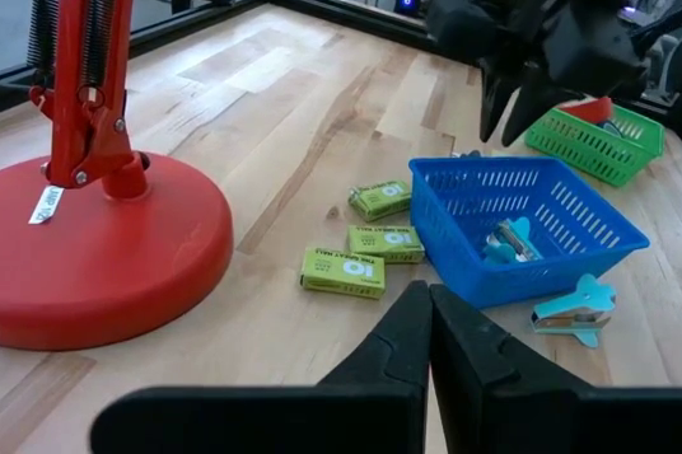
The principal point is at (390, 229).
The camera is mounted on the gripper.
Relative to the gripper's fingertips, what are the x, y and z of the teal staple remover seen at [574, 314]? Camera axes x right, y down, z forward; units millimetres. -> [130, 45, 203]
